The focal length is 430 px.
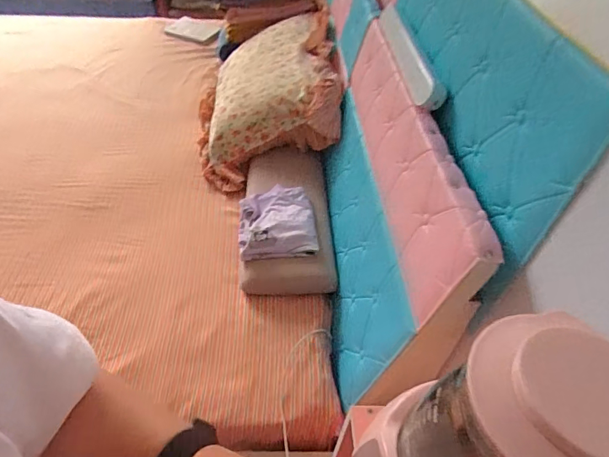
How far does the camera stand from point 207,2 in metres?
2.426

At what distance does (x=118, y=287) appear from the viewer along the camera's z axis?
928 mm

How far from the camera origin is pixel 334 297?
91.2 centimetres

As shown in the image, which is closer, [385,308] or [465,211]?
[465,211]

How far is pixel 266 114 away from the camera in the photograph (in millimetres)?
1129

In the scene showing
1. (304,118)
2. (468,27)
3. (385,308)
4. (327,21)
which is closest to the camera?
(468,27)

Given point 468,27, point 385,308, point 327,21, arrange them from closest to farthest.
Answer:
1. point 468,27
2. point 385,308
3. point 327,21

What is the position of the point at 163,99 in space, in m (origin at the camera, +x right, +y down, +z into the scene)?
(-0.519, -0.473, 1.531)

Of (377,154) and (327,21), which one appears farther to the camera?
(327,21)

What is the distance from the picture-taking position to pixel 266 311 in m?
0.878

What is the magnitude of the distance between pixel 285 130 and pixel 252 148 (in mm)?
110

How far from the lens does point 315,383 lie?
0.771 metres

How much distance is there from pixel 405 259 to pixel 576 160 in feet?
0.946

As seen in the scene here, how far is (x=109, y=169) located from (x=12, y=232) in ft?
1.066

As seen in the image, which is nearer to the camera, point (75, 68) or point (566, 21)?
point (566, 21)

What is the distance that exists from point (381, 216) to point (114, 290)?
602mm

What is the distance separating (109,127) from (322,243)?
996 mm

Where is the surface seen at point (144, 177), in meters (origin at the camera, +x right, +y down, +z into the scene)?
(-0.470, -0.149, 1.228)

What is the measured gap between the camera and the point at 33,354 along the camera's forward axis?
268 mm

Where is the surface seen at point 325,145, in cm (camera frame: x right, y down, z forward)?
(5.1, -20.9, 108.2)

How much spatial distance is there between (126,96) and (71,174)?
0.484 m

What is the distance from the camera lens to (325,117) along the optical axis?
1.044 meters

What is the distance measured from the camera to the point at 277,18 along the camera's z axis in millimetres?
1585
